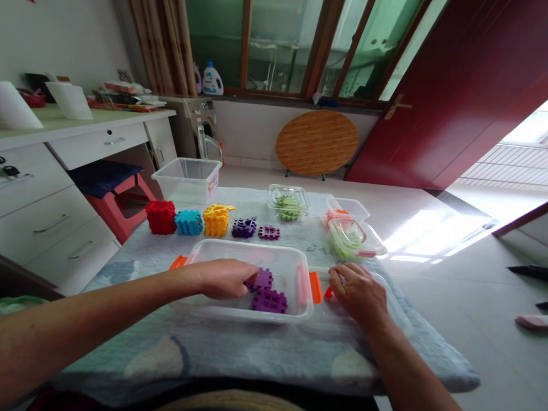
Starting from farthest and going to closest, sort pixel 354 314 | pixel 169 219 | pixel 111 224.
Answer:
pixel 111 224, pixel 169 219, pixel 354 314

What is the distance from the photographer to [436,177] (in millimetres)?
2524

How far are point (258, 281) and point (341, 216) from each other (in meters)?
0.314

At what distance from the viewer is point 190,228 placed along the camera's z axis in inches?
16.97

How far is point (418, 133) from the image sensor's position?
1924mm

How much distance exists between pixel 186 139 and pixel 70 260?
112.3 centimetres

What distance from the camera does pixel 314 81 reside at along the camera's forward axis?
5.603 feet

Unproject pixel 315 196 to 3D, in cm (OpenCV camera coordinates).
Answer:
(15.9, -4.8, 74.7)

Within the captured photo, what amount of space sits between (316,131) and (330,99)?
0.436m

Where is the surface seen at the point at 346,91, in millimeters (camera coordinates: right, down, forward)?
(711, -1501, 1925)

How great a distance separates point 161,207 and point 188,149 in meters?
1.164

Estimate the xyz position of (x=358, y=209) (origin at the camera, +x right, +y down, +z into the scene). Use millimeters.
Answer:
(240, 15, 557)

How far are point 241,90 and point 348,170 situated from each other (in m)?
1.589

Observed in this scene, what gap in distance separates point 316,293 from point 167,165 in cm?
61.4

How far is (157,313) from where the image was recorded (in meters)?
0.287

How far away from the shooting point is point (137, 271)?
1.132 ft

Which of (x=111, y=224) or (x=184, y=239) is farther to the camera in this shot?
(x=111, y=224)

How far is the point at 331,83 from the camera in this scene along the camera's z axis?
8.360 feet

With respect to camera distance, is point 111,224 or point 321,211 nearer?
point 321,211

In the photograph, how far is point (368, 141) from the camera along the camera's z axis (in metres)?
1.992

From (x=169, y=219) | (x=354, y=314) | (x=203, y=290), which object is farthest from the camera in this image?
(x=169, y=219)

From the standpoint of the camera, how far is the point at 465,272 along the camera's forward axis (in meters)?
1.429

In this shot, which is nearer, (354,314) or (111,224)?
(354,314)
